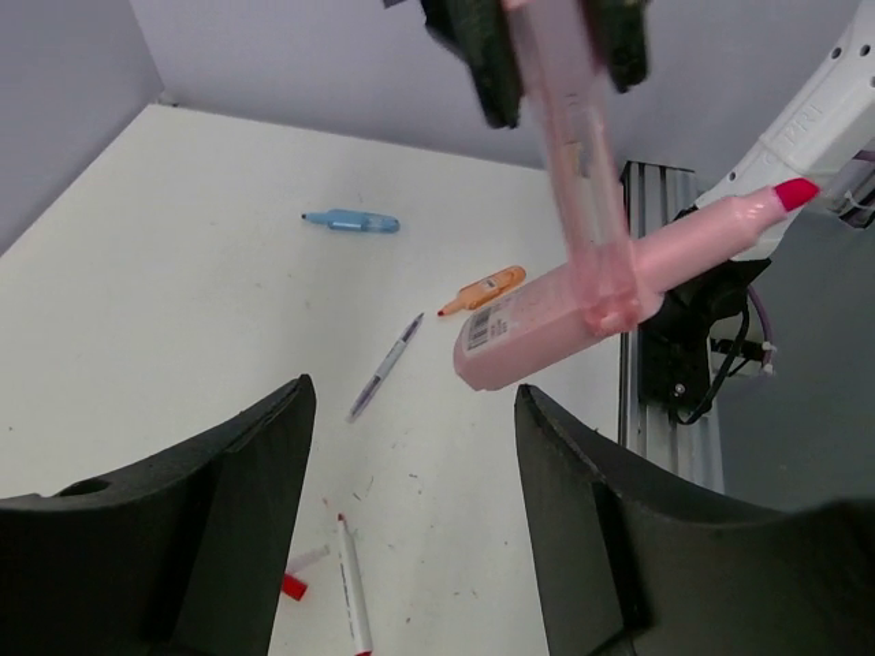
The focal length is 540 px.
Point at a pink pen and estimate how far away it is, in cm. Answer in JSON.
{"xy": [536, 327], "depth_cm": 11.7}
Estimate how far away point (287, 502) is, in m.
0.125
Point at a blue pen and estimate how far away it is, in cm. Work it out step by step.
Position in the image: (338, 219)
Edge pixels: (302, 217), (398, 224)
Size in pixels = √((398 − 302)² + (224 − 217)²) = 96 px
Real size ≈ 11.7 cm
Depth = focal length × real size / size in pixels = 540 × 11.7 / 96 = 65.8 cm
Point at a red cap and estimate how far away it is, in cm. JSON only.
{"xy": [298, 588], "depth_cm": 41.6}
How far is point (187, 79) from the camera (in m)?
0.793
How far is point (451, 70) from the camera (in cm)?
69.6
